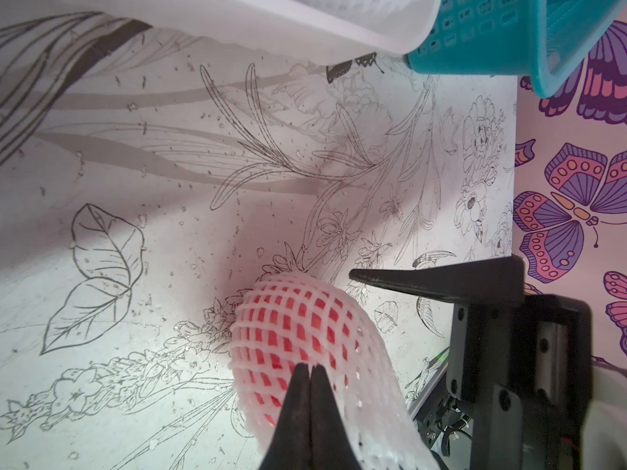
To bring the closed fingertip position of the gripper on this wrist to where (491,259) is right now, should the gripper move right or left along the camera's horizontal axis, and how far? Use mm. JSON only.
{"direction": "right", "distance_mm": 86}

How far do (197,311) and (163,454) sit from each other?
0.08 m

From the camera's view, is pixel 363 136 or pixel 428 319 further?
pixel 428 319

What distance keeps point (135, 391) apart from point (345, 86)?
9.14 inches

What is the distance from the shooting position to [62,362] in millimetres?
123

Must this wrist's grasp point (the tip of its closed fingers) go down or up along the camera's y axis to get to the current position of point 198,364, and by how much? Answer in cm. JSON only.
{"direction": "down", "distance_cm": 2.6}

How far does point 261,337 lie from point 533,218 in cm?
60.6

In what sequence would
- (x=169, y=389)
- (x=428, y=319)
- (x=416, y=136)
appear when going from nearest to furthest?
(x=169, y=389) → (x=416, y=136) → (x=428, y=319)

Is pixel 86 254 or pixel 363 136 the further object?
pixel 363 136

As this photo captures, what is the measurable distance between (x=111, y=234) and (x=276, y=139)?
0.10 metres

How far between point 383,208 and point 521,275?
142 mm

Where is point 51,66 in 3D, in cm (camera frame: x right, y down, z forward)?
(-10.8, -6.5, 10.6)

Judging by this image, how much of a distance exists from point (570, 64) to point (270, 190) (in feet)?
0.76

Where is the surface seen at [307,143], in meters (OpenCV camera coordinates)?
(-0.004, -0.062, 0.189)

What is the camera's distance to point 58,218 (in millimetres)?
115

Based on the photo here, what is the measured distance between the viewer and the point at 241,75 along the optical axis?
153 mm

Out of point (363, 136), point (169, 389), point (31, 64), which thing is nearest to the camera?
point (31, 64)

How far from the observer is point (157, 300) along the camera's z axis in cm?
14.4

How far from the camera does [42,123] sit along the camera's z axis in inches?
4.21

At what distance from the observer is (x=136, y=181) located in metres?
0.13

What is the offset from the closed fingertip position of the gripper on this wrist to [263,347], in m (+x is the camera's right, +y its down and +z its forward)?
(-0.024, 0.004, 0.037)

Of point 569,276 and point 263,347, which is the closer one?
point 263,347

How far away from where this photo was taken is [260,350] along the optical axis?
0.13 meters

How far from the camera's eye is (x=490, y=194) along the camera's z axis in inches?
16.23

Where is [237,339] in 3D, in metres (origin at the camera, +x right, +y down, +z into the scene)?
(-0.042, 0.054, 0.146)

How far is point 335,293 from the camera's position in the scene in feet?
0.48

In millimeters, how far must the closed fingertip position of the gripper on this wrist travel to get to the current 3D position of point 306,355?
29
